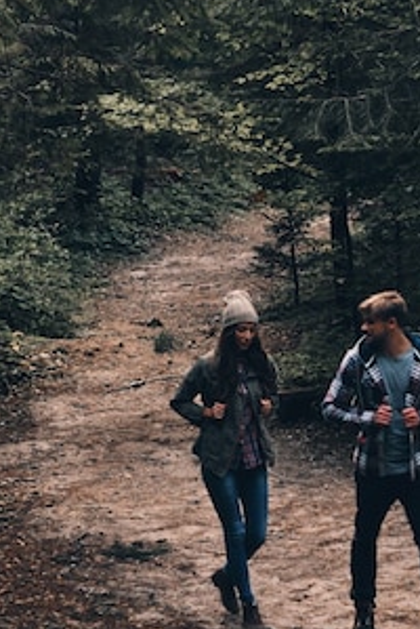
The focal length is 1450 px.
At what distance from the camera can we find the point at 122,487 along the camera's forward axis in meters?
14.8

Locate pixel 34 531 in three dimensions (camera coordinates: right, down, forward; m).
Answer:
(-1.59, 1.96, 13.15)

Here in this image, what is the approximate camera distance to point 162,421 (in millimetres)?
17756

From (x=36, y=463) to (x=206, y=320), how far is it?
903 cm

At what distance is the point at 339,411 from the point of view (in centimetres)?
962

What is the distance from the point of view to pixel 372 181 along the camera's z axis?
59.6 ft

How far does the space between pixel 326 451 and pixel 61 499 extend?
11.0ft

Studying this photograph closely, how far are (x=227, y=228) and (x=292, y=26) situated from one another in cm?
1450

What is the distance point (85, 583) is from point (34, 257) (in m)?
15.6

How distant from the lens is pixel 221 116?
14.0m

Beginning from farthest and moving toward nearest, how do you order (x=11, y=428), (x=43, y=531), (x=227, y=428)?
(x=11, y=428) → (x=43, y=531) → (x=227, y=428)

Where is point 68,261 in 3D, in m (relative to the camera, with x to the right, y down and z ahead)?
(-2.67, -0.99, 27.51)

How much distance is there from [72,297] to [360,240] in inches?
272

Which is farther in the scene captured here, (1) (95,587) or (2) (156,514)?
(2) (156,514)

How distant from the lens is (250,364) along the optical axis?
10.1 m

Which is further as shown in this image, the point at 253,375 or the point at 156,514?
the point at 156,514

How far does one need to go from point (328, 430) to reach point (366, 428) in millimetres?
7394

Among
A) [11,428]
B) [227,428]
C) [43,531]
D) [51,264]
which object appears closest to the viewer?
[227,428]

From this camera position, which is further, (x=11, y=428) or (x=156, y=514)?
(x=11, y=428)

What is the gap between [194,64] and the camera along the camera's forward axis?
107ft

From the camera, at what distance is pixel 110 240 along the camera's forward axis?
3014 centimetres

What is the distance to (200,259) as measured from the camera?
98.4 feet

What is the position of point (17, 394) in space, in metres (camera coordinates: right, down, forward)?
(-2.52, 1.05, 19.06)
